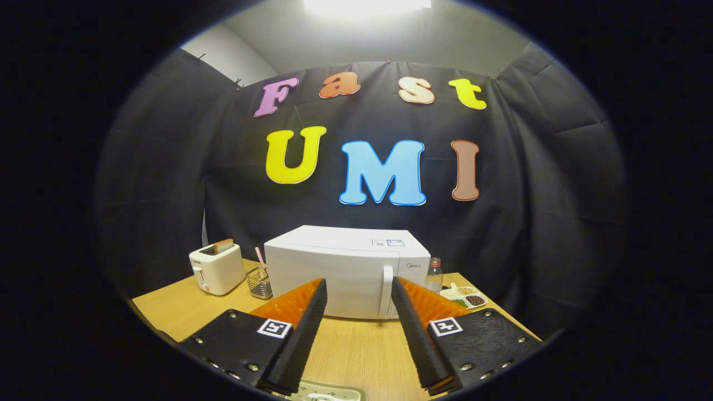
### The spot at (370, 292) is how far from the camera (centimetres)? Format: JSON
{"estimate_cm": 39}

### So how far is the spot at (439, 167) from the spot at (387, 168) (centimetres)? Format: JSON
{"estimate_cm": 21}

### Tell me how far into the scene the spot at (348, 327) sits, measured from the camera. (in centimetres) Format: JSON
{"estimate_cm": 38}

